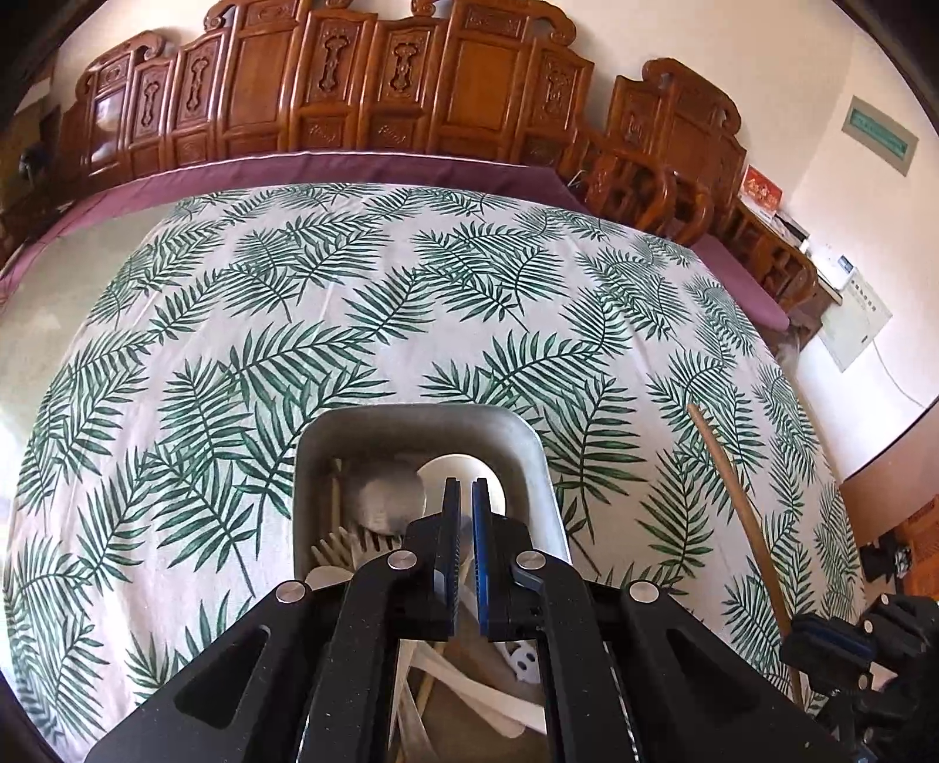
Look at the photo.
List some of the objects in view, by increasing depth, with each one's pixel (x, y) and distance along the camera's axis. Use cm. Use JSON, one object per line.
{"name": "fork", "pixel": [334, 550], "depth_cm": 15.3}
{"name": "fork", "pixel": [365, 545], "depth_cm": 16.2}
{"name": "metal spoon", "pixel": [382, 497], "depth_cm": 18.1}
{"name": "gray metal tray", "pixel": [418, 434], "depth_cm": 19.3}
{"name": "purple seat cushion", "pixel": [757, 304], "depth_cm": 80.5}
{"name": "purple seat cushion", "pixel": [543, 185], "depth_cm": 88.8}

